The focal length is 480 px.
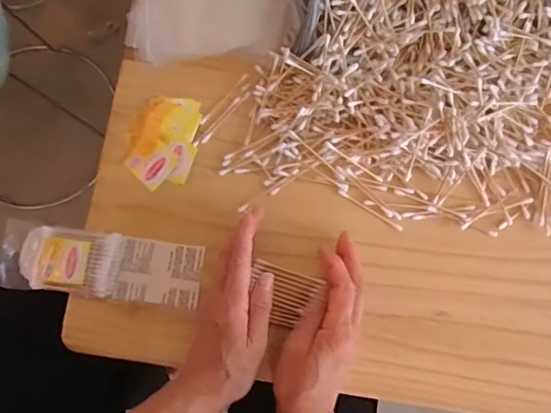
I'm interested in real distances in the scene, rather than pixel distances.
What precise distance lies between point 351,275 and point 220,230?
0.138 meters

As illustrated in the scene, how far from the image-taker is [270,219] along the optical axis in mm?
469

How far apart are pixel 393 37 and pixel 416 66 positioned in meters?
0.039

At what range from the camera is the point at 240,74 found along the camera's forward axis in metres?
0.482

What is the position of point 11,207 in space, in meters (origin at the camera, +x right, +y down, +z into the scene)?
(-0.524, -0.001, 0.953)

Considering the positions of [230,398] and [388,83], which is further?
[388,83]

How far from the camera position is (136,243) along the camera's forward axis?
18.43 inches

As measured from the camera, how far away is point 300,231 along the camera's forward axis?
0.469m

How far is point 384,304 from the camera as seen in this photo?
17.76 inches

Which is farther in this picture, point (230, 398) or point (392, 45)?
point (392, 45)

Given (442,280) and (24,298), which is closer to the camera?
(442,280)

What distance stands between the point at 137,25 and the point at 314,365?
361 millimetres

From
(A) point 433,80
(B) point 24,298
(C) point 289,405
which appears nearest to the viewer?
(C) point 289,405

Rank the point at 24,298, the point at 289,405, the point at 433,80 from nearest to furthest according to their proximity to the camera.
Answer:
the point at 289,405
the point at 433,80
the point at 24,298

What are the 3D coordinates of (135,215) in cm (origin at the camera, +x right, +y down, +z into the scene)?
(-13.9, 0.8, 47.8)

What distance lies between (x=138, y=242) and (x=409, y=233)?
26.2cm

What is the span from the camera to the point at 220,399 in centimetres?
38.8

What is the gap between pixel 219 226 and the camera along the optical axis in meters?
0.479

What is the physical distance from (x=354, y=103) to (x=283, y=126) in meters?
0.071

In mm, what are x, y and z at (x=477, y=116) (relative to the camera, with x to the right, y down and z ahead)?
(188, -84, 443)

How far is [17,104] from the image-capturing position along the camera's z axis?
0.903 meters

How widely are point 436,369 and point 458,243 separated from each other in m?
0.117

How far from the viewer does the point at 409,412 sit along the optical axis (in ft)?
2.919
